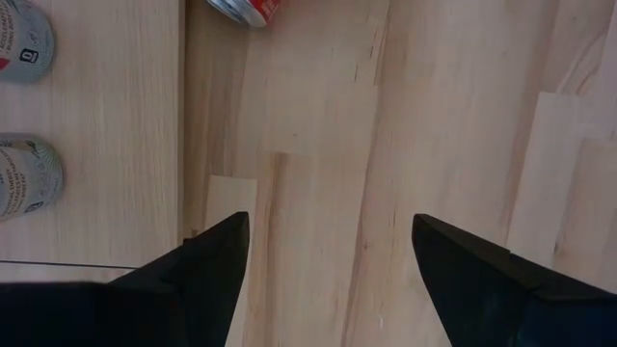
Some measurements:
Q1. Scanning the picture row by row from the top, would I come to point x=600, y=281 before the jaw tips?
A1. no

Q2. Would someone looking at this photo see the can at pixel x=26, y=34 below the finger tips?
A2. no

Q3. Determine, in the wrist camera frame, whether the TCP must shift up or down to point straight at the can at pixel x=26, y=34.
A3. up

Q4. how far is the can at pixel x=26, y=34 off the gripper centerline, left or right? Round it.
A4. 18cm to the left

